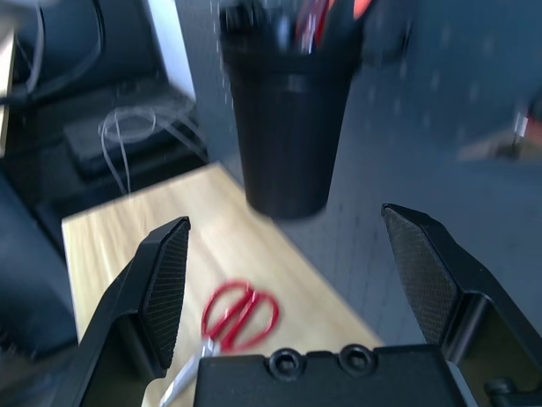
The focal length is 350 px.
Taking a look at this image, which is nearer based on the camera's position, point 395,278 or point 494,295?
point 494,295

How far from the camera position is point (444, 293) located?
0.085m

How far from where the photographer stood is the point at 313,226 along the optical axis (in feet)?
1.350

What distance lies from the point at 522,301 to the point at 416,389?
224 millimetres

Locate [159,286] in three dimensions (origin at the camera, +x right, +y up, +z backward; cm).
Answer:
(-3.0, -2.3, -9.4)

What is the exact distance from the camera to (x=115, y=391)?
0.076 meters

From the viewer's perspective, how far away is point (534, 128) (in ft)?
0.595

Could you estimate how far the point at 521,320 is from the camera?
7.1 centimetres

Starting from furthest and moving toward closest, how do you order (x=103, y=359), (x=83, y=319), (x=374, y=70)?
1. (x=83, y=319)
2. (x=374, y=70)
3. (x=103, y=359)

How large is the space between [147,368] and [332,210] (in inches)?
11.81

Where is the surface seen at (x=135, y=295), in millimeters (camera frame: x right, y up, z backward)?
(-34, -23, -85)

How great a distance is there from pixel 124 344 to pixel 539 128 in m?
0.212

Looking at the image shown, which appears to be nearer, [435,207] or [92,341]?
[92,341]

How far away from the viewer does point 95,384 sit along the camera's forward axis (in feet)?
0.227

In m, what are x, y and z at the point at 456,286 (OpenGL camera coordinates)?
(0.043, -0.019, -0.081)

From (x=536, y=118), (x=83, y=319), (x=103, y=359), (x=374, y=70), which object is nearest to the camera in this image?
(x=103, y=359)

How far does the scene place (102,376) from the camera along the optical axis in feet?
0.236

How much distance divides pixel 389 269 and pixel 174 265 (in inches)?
10.38

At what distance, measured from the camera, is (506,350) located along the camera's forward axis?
0.071 metres

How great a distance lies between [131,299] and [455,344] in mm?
80

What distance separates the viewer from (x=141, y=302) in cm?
8.3

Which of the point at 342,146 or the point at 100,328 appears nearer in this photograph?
the point at 100,328

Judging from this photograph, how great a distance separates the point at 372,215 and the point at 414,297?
22.0cm
